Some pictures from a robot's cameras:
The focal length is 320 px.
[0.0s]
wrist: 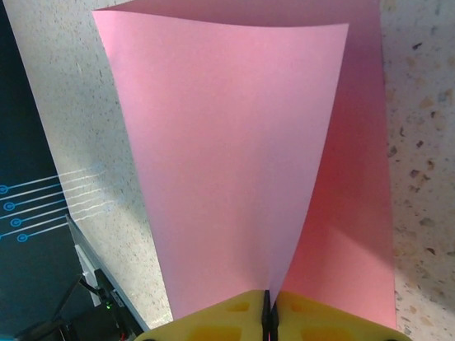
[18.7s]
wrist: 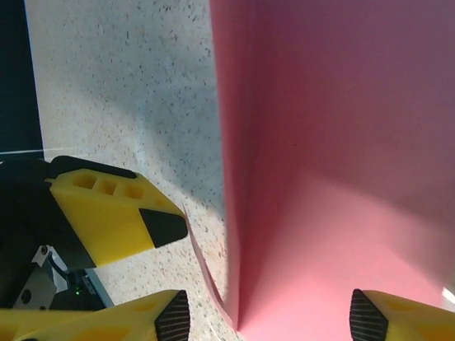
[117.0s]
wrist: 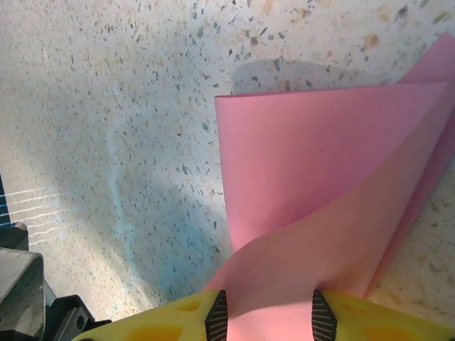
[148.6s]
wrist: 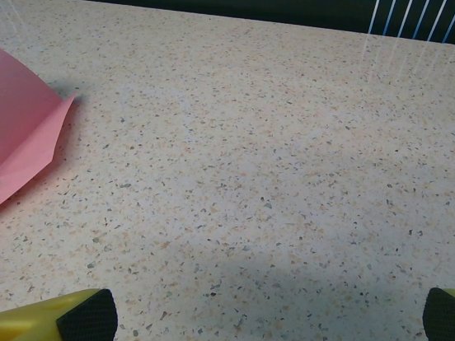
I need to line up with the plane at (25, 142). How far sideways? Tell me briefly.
About 0.183 m left, I think.

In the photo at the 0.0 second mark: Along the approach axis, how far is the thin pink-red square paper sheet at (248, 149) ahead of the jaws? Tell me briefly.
0.035 m more.

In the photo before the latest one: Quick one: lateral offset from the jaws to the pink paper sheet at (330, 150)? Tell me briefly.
Looks like 0.016 m right.

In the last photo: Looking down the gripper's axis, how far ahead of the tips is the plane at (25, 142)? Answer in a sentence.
The plane at (25, 142) is 0.162 m ahead.

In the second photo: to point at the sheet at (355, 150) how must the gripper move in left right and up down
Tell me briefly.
Just 0.030 m right and 0.034 m up.

